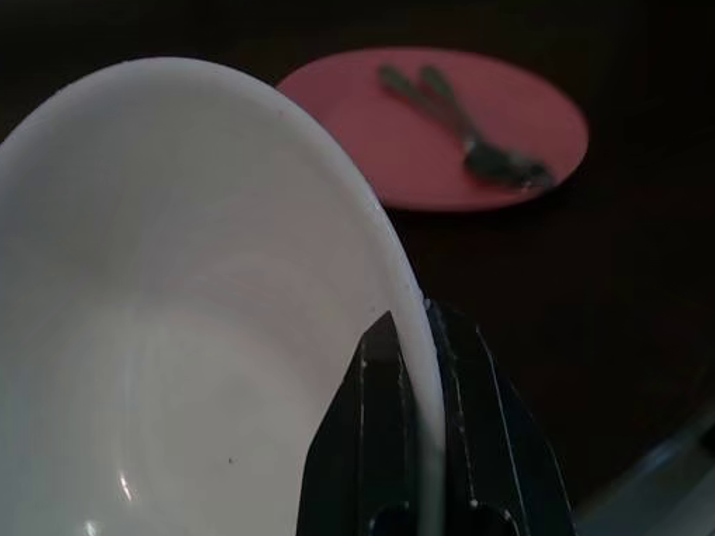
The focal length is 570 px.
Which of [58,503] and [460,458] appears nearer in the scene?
[460,458]

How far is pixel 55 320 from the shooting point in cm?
15.1

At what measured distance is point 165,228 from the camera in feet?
0.459

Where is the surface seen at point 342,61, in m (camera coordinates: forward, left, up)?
(0.445, 0.012, 0.163)

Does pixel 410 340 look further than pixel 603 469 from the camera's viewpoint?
No

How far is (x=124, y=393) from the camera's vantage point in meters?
0.152

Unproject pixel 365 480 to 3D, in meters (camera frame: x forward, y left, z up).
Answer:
(0.066, -0.001, -0.024)

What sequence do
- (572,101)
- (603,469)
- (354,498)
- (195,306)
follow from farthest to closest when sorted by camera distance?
(572,101), (603,469), (195,306), (354,498)

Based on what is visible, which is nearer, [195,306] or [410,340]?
[410,340]

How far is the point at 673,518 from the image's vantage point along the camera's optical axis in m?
0.844

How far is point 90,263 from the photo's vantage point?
14.9 cm

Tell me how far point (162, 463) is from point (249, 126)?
0.296ft

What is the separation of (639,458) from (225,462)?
6.96 inches

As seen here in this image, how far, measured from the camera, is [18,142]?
0.417 ft

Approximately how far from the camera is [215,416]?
14.1 cm

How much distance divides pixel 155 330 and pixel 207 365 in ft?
0.062

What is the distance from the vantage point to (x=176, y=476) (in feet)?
0.468

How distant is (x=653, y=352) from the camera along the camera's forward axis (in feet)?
0.886

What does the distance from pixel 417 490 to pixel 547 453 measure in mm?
16

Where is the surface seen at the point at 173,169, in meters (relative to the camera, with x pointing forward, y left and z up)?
(0.129, 0.041, 0.022)

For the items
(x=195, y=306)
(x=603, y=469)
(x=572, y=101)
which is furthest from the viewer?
(x=572, y=101)

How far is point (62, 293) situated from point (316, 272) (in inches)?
3.01
